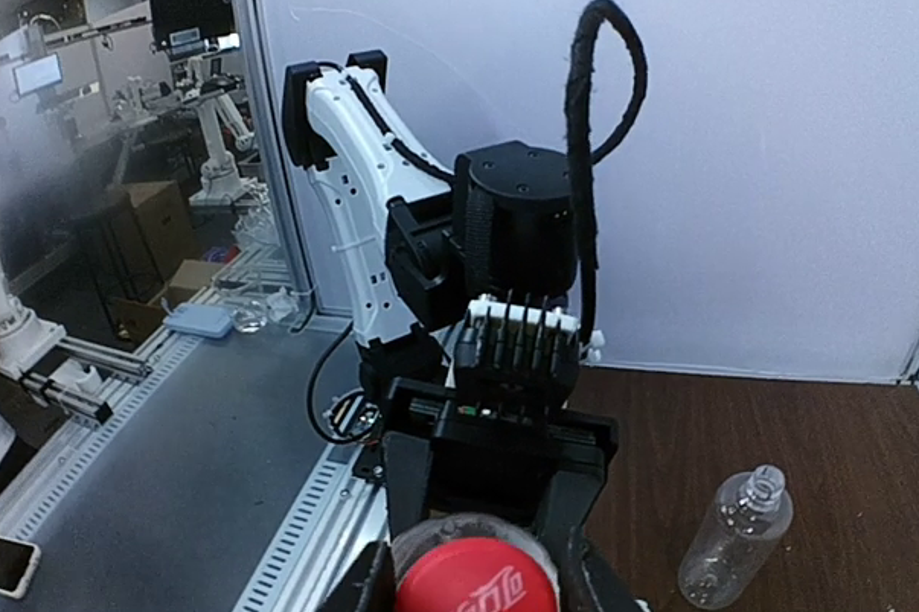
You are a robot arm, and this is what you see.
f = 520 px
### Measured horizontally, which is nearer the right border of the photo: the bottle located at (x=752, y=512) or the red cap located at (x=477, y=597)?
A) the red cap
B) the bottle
B

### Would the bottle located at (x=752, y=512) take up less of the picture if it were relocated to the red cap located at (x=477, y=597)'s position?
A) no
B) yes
A

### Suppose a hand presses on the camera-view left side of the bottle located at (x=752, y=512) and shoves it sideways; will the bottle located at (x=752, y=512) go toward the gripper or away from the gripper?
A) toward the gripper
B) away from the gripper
B

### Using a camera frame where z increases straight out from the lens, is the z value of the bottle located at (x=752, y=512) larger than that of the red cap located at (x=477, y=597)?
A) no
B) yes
B

